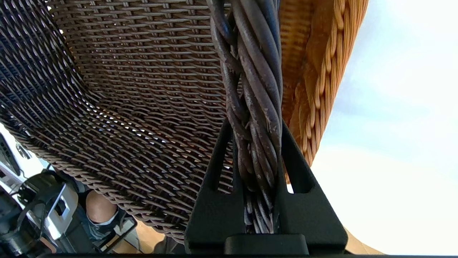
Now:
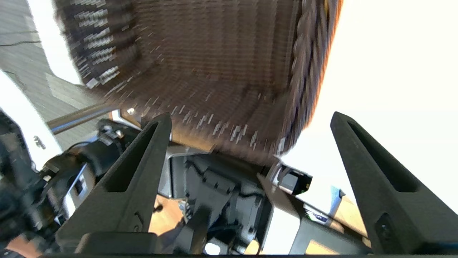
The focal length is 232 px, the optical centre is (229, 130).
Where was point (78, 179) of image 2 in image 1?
[59, 199]
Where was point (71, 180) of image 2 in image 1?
[51, 201]
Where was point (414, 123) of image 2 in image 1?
[421, 150]
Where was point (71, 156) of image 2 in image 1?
[50, 174]
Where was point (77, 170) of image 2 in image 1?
[57, 190]
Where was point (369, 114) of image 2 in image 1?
[371, 138]
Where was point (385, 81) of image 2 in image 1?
[389, 104]
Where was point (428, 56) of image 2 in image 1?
[441, 78]
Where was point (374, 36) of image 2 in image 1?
[378, 53]
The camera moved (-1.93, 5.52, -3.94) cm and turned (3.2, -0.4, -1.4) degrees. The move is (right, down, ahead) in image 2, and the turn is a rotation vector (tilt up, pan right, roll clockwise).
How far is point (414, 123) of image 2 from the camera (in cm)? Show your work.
Same point in image 1: (421, 150)
Lens distortion: small
Corrected for the turn = (421, 150) rotated by (-3.2, 0.4, 1.4) degrees = (424, 168)
Shift in y = 168 - 123 = 45 px
Pixels from centre = 168 - 130 = 38 px
Depth = (focal length * move down - pixels from centre * move ahead) / shift = (232 * 5.52 - 38 * (-3.94)) / 45 = (1280.64 - (-149.72)) / 45 = 1430.36 / 45 = 31.8 cm
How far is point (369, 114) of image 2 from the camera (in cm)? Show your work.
Same point in image 1: (371, 138)
Lens distortion: small
Corrected for the turn = (371, 138) rotated by (-3.2, 0.4, 1.4) degrees = (373, 155)
Shift in y = 155 - 114 = 41 px
Pixels from centre = 155 - 130 = 25 px
Depth = (focal length * move down - pixels from centre * move ahead) / shift = (232 * 5.52 - 25 * (-3.94)) / 41 = (1280.64 - (-98.5)) / 41 = 1379.14 / 41 = 33.6 cm
